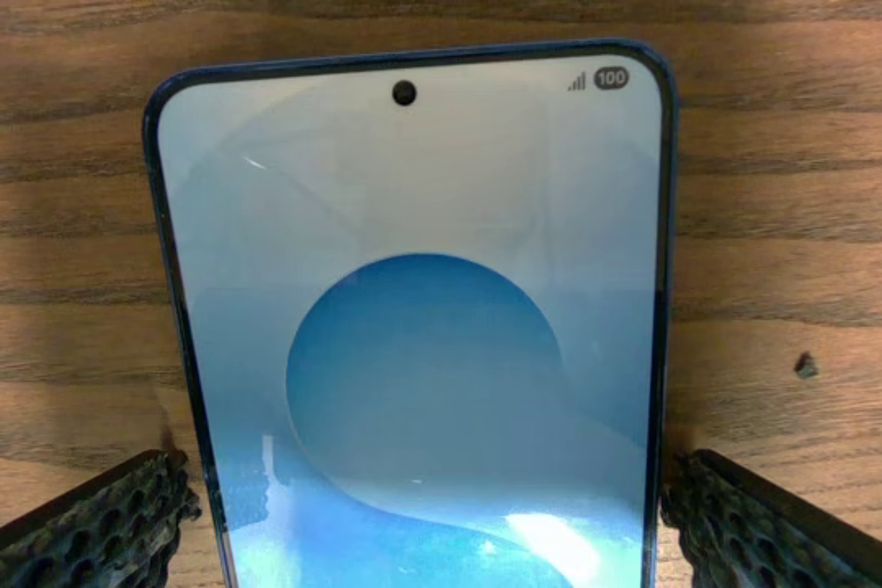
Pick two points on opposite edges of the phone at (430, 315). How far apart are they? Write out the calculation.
True size ≈ 7.6 cm
Edges: (177, 318), (667, 313)
Size in the image = √((667 − 177)² + (318 − 313)²) = 490 px
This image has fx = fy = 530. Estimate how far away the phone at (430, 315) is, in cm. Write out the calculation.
Depth = focal length × true size / size in the image = 530 × 7.6 / 490 = 8.2 cm
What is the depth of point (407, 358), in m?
0.083
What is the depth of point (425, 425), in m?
0.086
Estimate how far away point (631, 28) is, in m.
0.079
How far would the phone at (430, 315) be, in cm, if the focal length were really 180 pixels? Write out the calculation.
Depth = focal length × true size / size in the image = 180 × 7.6 / 490 = 2.8 cm
